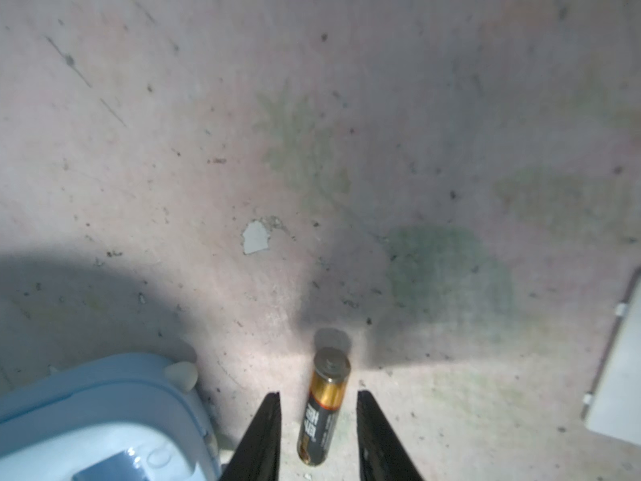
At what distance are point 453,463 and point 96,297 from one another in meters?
0.168

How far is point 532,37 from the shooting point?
6.5 centimetres

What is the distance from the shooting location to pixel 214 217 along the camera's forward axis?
0.092 m

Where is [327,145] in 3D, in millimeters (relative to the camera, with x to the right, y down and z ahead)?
(2, -25, 79)

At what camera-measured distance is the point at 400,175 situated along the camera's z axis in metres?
0.079

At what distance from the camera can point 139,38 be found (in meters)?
0.077

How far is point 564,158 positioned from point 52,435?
0.158 metres

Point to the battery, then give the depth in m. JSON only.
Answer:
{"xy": [323, 416], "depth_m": 0.098}

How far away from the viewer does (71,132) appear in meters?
0.089

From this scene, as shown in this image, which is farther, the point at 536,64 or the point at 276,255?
the point at 276,255

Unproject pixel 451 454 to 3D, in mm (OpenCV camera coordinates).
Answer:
(55, 84, 113)

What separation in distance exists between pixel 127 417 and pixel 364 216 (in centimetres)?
9.7

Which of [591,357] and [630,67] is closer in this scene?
[630,67]

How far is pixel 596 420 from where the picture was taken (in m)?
0.097

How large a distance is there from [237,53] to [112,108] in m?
0.045

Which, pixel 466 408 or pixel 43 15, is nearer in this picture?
pixel 43 15

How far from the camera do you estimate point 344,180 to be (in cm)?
8.2

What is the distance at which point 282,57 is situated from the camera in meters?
0.073
